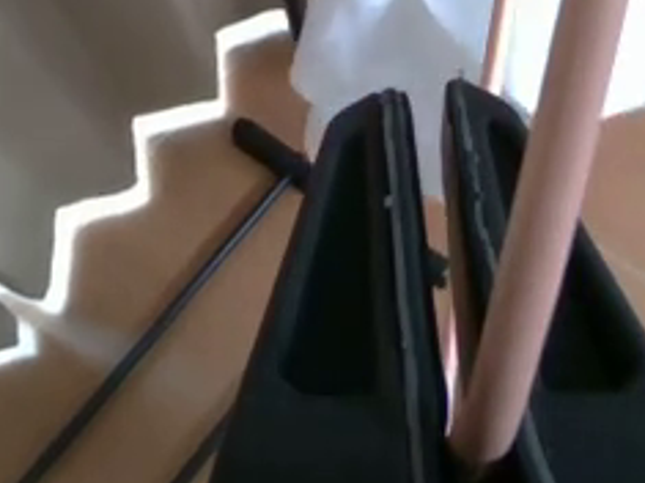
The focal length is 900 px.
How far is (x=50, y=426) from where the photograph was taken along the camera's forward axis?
1.226m

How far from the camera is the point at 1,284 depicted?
116.9cm

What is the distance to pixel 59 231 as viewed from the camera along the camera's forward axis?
3.982 ft

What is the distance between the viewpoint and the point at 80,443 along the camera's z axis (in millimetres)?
1214

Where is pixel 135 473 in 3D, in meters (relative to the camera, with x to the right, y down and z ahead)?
(-0.240, 0.297, 1.189)

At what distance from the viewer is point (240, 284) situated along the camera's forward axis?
1.270 meters

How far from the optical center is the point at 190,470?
1173 millimetres

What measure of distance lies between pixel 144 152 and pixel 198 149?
0.350ft

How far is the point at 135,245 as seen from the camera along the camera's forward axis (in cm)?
130.7

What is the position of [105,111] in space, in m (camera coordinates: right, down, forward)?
(-0.269, -0.164, 1.109)

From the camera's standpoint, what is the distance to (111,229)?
132.3 centimetres

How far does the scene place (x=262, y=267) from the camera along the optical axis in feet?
4.187

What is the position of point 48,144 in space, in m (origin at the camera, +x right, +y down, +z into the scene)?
(-0.324, -0.117, 1.060)

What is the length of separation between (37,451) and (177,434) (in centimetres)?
18.8
